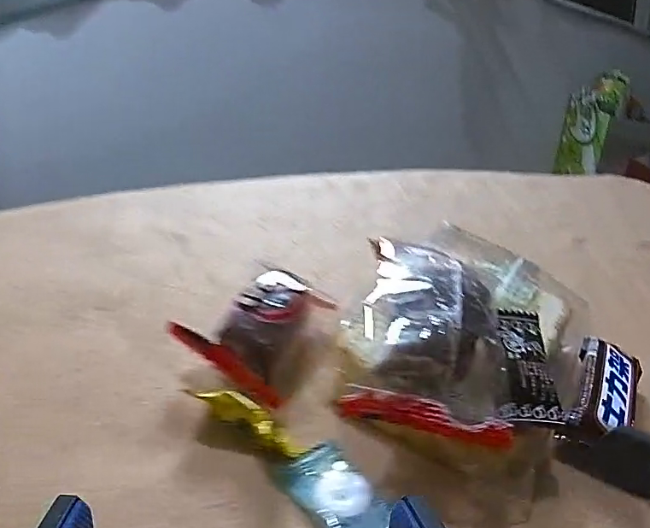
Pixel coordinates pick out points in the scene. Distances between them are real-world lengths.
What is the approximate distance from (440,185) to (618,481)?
0.908ft

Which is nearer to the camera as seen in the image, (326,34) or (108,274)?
(108,274)

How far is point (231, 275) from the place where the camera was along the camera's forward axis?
277mm

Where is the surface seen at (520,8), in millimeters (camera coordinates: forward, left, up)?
(822, -361, 470)

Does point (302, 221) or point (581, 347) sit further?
point (302, 221)

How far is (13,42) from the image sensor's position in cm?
58.8

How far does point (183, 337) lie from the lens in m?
0.201

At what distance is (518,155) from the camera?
0.989 m

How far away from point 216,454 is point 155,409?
34 mm

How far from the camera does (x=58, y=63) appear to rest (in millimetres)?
630

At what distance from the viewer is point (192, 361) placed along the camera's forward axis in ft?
0.712

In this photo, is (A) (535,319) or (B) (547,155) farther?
(B) (547,155)

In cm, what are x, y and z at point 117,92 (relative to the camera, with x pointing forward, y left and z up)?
(68.4, 28.2, 25.6)

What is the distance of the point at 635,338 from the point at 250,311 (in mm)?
225

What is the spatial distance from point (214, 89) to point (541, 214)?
1.699ft

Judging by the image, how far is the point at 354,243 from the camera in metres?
0.318

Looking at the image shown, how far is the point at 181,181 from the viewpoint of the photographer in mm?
781

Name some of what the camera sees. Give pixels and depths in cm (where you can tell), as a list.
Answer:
- clear bag (457,345)
- chocolate bar (606,392): 19.7 cm
